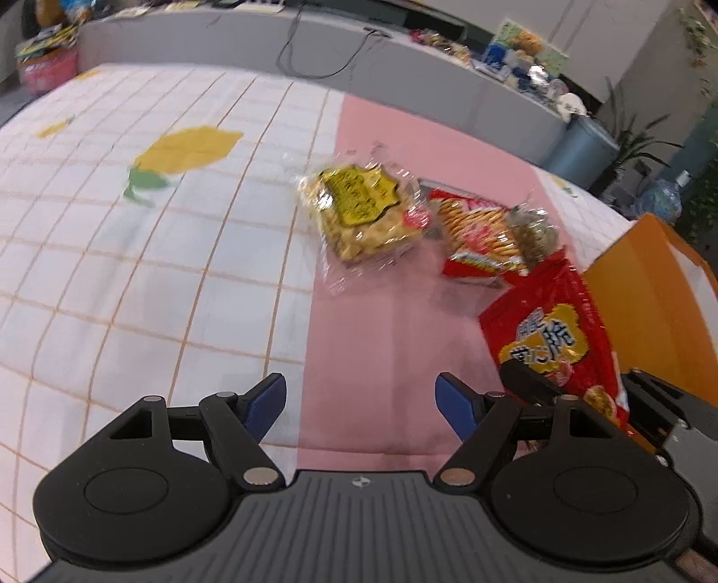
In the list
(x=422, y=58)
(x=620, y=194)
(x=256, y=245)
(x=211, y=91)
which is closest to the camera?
(x=256, y=245)

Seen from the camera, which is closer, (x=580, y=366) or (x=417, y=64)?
(x=580, y=366)

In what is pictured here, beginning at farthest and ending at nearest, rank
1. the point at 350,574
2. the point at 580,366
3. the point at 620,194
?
1. the point at 620,194
2. the point at 580,366
3. the point at 350,574

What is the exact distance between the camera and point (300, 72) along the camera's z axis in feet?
3.938

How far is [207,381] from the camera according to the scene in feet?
0.556

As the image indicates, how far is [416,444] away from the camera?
0.183 meters

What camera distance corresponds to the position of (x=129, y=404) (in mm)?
147

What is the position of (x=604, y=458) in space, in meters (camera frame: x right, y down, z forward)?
(0.055, 0.036, 0.054)

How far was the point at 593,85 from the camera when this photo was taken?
48.36 inches

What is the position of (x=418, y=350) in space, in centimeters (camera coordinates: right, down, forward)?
(3.7, 3.3, 21.3)

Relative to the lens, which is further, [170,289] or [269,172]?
[269,172]

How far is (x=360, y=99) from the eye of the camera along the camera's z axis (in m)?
0.398

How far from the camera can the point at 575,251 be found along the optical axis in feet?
1.167

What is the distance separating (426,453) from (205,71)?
52.0cm

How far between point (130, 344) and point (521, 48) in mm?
1830

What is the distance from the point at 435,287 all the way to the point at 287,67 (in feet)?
4.672

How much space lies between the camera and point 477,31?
117.9 cm

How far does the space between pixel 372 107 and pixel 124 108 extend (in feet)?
1.056

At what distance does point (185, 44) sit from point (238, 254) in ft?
5.145

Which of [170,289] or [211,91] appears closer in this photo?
[170,289]

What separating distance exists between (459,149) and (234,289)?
13.45 inches

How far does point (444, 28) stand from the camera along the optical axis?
1.204m

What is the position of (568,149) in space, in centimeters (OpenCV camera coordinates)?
(96.5, -70.4, 122.4)
